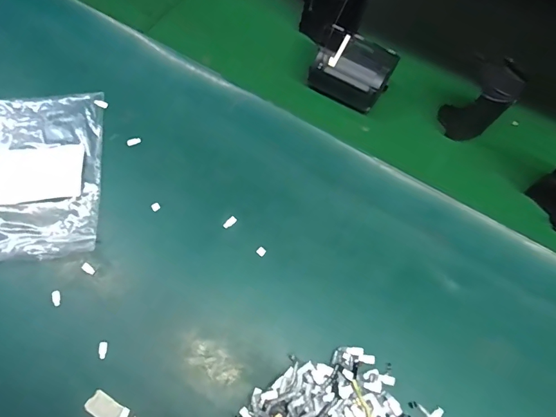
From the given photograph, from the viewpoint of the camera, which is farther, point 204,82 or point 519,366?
point 204,82

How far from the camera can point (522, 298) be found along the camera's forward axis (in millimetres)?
327

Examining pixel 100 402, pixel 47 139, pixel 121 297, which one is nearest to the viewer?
pixel 100 402

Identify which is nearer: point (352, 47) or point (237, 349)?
point (237, 349)

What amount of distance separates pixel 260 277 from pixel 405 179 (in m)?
0.139

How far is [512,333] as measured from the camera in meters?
0.320

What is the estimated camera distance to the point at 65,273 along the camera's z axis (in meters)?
0.319

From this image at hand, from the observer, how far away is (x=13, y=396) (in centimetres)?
28.7

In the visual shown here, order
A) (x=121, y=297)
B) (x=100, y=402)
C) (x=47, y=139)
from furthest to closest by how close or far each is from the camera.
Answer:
(x=47, y=139)
(x=121, y=297)
(x=100, y=402)

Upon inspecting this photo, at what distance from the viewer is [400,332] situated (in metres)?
0.315

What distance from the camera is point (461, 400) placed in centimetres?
30.1

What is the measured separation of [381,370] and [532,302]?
0.409ft

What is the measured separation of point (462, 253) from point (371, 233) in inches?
2.67

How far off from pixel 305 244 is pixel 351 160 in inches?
3.12

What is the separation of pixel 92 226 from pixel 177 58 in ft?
0.578

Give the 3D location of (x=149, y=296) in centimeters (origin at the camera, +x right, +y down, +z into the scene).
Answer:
(-9.7, 6.7, 31.7)

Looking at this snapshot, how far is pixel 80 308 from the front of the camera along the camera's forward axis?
1.023 ft

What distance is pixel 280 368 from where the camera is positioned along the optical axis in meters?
0.298

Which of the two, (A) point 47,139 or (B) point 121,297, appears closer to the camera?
(B) point 121,297

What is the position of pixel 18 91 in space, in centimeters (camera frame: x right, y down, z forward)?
(-24.0, -10.9, 38.2)

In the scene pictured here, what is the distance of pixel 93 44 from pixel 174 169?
0.156 metres

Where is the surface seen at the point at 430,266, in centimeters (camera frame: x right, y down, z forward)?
(11.4, 4.4, 32.9)

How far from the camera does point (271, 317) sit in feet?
1.039
